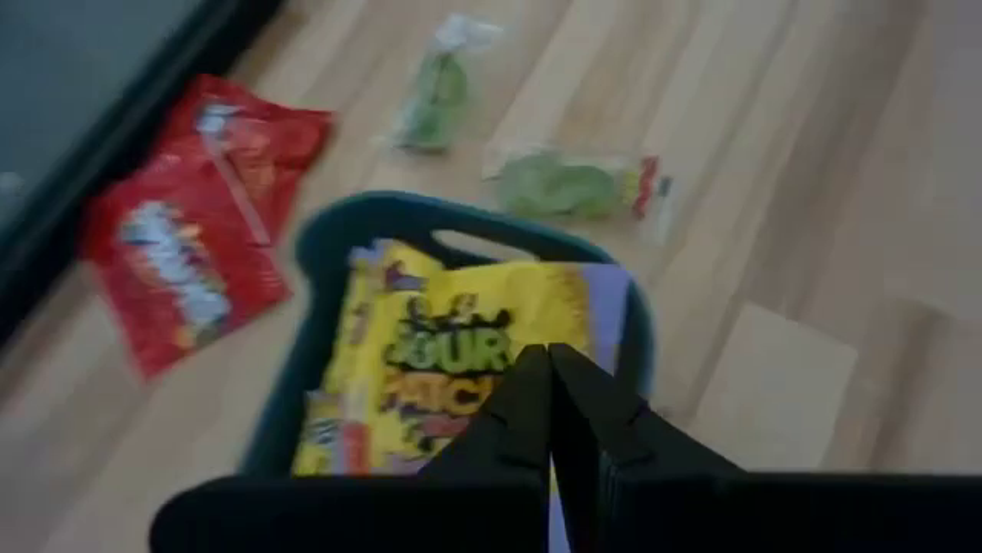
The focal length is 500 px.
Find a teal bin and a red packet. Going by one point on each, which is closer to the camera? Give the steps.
Teal bin: at (401, 215), depth ≈ 14.2 cm
Red packet: at (189, 277), depth ≈ 19.4 cm
Depths: 14.2 < 19.4
Closer to the camera: teal bin
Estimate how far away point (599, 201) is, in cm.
19.0
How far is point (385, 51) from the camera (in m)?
0.234
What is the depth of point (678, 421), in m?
0.173
